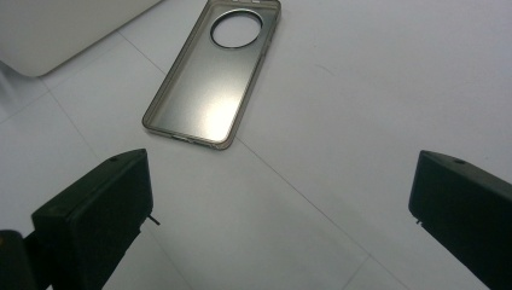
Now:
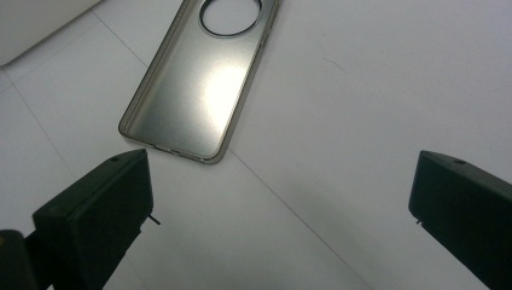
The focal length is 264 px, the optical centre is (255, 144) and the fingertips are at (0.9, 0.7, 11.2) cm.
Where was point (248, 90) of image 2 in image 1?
[252, 90]
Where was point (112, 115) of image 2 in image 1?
[135, 113]
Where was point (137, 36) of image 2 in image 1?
[157, 51]
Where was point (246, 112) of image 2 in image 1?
[251, 108]
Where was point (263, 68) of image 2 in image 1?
[265, 73]
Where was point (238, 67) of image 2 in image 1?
[243, 72]
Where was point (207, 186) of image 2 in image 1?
[217, 167]
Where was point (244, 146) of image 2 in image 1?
[250, 135]
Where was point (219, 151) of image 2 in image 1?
[228, 138]
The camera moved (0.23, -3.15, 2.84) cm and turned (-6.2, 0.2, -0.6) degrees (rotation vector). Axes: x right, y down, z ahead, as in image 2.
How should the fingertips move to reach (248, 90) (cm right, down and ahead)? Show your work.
In image 1: (252, 90)
Lens distortion: small
Corrected for the turn = (252, 90) rotated by (6.2, -0.2, 0.6) degrees = (252, 59)
Parallax in y = 59 − 90 = -31 px
Pixels from centre = 59 − 144 = -85 px
Depth = (focal length × move down − pixels from centre × move ahead) ÷ parallax = (264 × (-3.15) − (-85) × 2.84) ÷ (-31) = (-831.6 − (-241.4)) ÷ (-31) = -590.2 ÷ (-31) = 19.0 cm
Right of the camera = (x − centre x) × depth ÷ focal length = (248 − 255) × 19.0 ÷ 264 = -0.5 cm
Down from the camera = (y − centre y) × depth ÷ focal length = (90 − 144) × 19.0 ÷ 264 = -3.9 cm
Offset = (right, down, depth) − fingertips = (-0.5, -3.9, 19.0) − (0.9, 0.7, 11.2) = (-1.4, -4.6, 7.8) cm
Would closing now pinch that exact spot? no
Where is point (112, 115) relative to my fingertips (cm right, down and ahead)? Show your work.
In image 1: (135, 113)
Lens distortion: small
Corrected for the turn = (135, 113) rotated by (6.2, -0.2, 0.6) degrees = (132, 82)
Parallax in y = 82 − 115 = -33 px
Pixels from centre = 82 − 144 = -62 px
Depth = (focal length × move down − pixels from centre × move ahead) ÷ parallax = (264 × (-3.15) − (-62) × 2.84) ÷ (-33) = (-831.6 − (-176.08)) ÷ (-33) = -655.52 ÷ (-33) = 19.9 cm
Right of the camera = (x − centre x) × depth ÷ focal length = (112 − 255) × 19.9 ÷ 264 = -10.8 cm
Down from the camera = (y − centre y) × depth ÷ focal length = (115 − 144) × 19.9 ÷ 264 = -2.2 cm
Offset = (right, down, depth) − fingertips = (-10.8, -2.2, 19.9) − (0.9, 0.7, 11.2) = (-11.7, -2.9, 8.7) cm
Would closing now pinch that exact spot? no
